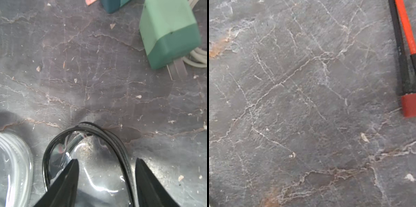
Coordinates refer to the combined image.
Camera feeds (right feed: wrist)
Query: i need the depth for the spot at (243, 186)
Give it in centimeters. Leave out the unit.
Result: 16.2
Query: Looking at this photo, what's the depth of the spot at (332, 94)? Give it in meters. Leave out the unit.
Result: 0.169
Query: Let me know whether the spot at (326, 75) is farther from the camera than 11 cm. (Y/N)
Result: Y
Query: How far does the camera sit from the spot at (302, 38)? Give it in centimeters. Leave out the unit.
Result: 17.9
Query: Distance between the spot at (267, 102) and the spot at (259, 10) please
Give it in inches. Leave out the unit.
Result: 2.2
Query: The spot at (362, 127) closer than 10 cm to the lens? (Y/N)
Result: N
